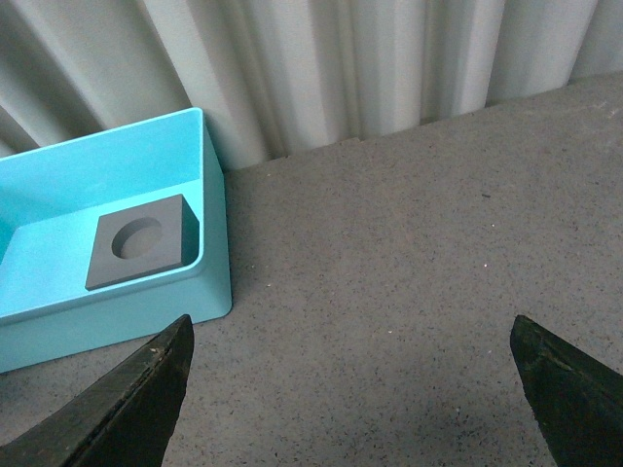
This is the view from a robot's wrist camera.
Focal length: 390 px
The range from the camera to the point at column 265, row 245 is 44 cm.
When the point at column 537, row 413 and the point at column 408, row 305 are compared by distance to the camera, the closer is the point at column 537, row 413.
The direct distance between the point at column 265, row 245 and the point at column 408, row 305 works out to 17 cm.
In the real scene, the point at column 275, row 157 and the point at column 388, row 117 are separated by 17 cm, point to point.
